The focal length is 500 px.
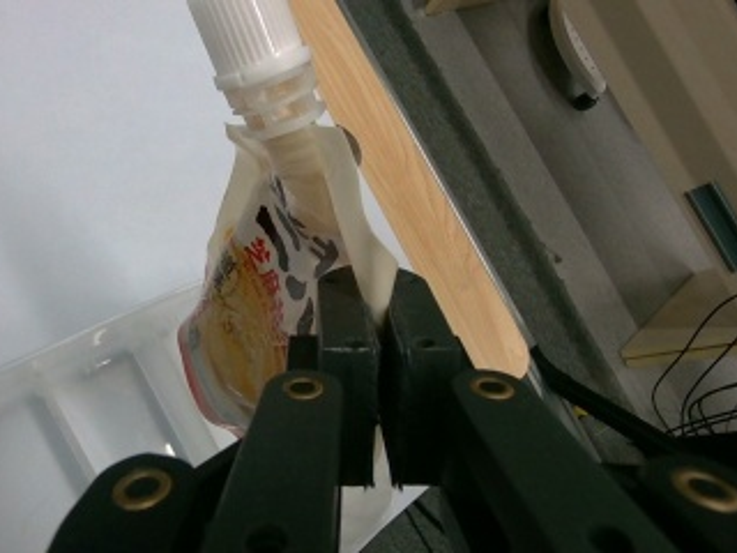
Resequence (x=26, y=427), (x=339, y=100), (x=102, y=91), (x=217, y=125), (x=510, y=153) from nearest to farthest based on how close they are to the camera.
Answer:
1. (x=26, y=427)
2. (x=102, y=91)
3. (x=217, y=125)
4. (x=339, y=100)
5. (x=510, y=153)

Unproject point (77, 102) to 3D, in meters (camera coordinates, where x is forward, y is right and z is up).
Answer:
(0.298, -0.183, 0.109)

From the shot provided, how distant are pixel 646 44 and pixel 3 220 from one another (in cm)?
128.8

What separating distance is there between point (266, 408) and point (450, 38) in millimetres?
1627

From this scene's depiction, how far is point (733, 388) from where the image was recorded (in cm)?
157.2

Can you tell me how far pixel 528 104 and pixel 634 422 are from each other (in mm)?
962

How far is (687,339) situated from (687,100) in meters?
0.59

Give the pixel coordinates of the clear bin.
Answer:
(10, 425)

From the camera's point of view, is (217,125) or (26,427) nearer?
(26,427)

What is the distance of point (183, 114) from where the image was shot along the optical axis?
33.3 centimetres

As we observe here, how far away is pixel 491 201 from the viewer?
54.65 inches

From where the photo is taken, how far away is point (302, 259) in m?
0.11

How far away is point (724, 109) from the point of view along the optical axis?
109.7cm

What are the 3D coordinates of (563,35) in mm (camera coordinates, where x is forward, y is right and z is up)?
(1620, 606, 756)

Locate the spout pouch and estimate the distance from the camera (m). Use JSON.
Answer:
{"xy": [268, 300], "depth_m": 0.138}

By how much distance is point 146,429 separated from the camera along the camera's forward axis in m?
0.27

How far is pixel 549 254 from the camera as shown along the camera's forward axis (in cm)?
144.4

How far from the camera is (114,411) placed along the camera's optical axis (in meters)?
0.26

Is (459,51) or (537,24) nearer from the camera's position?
(459,51)
